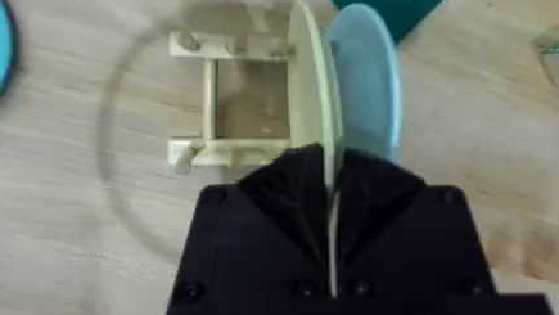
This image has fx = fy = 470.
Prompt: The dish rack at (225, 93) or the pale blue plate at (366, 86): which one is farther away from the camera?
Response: dish rack

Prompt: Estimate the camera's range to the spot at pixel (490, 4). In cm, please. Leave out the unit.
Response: 32.7

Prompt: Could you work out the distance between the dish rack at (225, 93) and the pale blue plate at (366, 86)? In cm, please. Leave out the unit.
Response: 11.3

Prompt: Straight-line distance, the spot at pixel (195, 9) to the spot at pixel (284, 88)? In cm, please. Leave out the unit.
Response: 7.6

